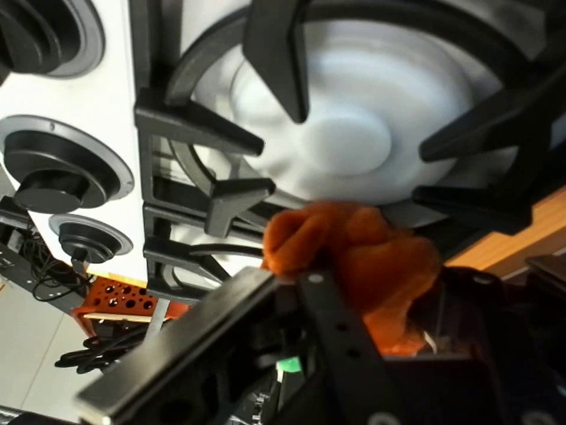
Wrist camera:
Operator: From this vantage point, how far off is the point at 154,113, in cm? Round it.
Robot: roughly 13 cm
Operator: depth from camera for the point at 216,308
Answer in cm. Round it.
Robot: roughly 11 cm
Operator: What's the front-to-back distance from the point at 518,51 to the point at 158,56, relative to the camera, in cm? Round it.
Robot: roughly 3 cm
